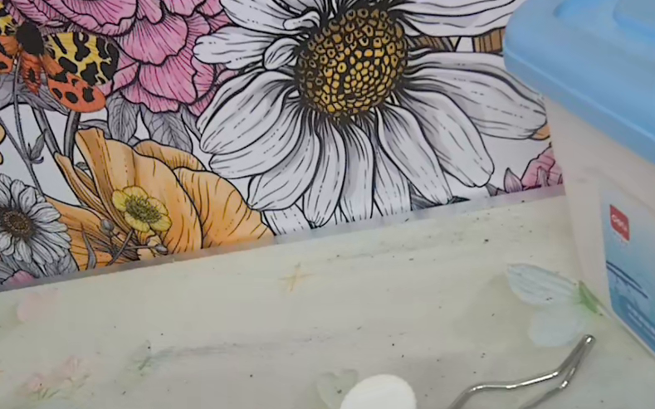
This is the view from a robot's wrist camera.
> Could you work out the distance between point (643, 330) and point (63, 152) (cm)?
Just about 56.9 cm.
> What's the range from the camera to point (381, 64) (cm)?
The camera is 49.7 cm from point (381, 64).
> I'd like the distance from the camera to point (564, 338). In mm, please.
It's about 359 mm away.
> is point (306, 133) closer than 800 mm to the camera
yes
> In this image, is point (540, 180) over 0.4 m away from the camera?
yes
